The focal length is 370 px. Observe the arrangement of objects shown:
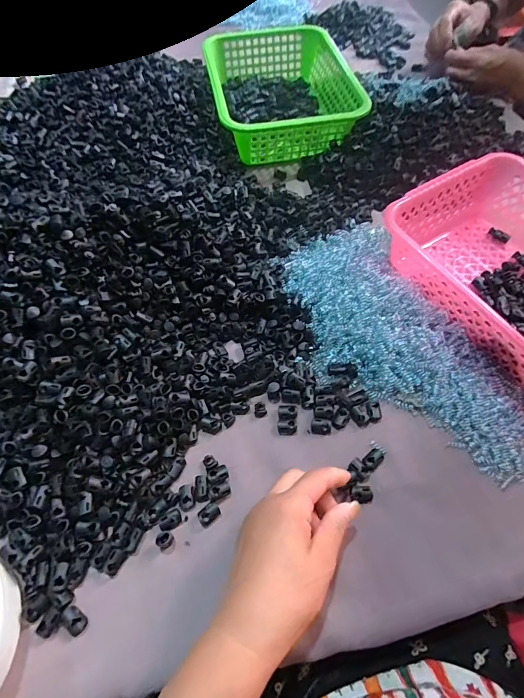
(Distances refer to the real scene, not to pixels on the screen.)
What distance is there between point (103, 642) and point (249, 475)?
169 mm

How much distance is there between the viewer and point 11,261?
1.180 ft

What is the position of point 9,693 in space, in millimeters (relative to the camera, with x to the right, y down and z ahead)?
(-188, 256, 276)

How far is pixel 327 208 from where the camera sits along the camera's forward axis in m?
0.524

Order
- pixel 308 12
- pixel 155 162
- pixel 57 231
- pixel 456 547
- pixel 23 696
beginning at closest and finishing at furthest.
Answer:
pixel 23 696, pixel 456 547, pixel 57 231, pixel 155 162, pixel 308 12

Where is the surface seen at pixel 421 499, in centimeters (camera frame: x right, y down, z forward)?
(15.3, 14.5, 35.6)

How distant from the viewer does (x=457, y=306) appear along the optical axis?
0.407m

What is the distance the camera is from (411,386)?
387 millimetres

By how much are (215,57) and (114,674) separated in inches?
34.70

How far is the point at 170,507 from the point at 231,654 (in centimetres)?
14.1

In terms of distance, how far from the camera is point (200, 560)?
0.319m

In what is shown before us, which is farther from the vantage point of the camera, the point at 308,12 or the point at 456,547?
the point at 308,12

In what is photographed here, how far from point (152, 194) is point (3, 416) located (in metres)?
0.272

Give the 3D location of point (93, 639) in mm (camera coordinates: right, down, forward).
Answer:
(-132, 228, 290)

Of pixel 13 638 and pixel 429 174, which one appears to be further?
pixel 429 174

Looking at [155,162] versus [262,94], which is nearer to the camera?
[155,162]

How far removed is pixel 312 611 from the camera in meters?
0.235

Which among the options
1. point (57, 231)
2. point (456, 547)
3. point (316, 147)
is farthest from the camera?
point (316, 147)

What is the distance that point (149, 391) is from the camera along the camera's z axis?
36.4 cm

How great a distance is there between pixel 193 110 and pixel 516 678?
2.674 ft

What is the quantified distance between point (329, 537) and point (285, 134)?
53.8 centimetres

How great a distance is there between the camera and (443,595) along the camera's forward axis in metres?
0.317

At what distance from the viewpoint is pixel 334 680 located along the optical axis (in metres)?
0.345
